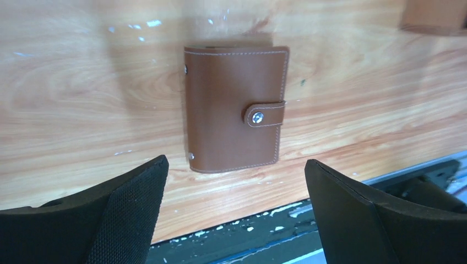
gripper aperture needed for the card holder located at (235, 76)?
It measures about 0.08 m.
